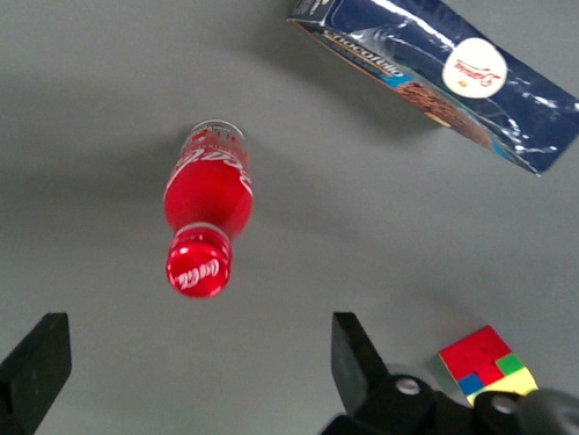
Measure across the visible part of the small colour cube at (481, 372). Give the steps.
Real size ~ 5.5 cm
Edge pixels: (458, 386), (514, 355)
Size in the image = sqrt((514 - 458)**2 + (386 - 355)**2) = 64 px
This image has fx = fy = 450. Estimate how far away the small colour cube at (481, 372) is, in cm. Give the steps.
Distance from the camera = focal length * real size / size in the image = 450 * 5.5 / 64 = 38.7 cm
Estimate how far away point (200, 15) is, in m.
0.335
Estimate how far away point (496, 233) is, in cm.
39.3
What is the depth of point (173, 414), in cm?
45.4
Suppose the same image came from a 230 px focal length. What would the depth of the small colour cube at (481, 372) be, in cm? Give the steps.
Distance from the camera = focal length * real size / size in the image = 230 * 5.5 / 64 = 19.8 cm
